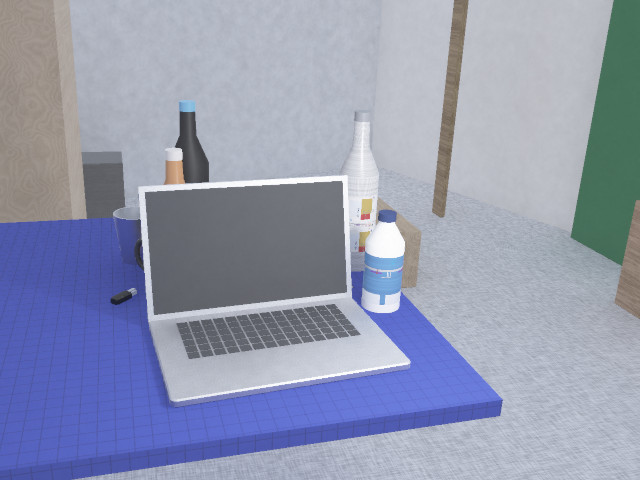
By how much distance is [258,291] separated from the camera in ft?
3.65

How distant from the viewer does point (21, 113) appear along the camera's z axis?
6.564 feet

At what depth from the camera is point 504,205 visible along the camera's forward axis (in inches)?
169.37

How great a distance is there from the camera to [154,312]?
3.471ft

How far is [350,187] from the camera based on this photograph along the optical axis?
1255mm

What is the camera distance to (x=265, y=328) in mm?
1049

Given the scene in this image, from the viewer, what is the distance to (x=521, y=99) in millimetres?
4061

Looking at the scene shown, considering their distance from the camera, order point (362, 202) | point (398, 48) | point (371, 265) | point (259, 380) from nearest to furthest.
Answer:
1. point (259, 380)
2. point (371, 265)
3. point (362, 202)
4. point (398, 48)

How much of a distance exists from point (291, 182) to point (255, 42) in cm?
348.9

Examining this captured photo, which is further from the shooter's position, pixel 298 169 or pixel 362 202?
pixel 298 169

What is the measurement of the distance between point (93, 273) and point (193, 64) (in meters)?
3.16

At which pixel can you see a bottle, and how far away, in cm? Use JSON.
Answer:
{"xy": [383, 265], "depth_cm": 111.5}

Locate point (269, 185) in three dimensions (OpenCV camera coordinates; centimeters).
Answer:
(-8.2, -8.8, 110.1)

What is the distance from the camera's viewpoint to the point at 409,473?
6.252 ft

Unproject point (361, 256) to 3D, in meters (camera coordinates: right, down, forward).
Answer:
(0.079, 0.032, 1.301)

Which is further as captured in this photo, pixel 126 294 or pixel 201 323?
pixel 126 294

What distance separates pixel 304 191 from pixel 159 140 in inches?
128.41

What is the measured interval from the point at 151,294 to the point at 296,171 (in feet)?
12.72
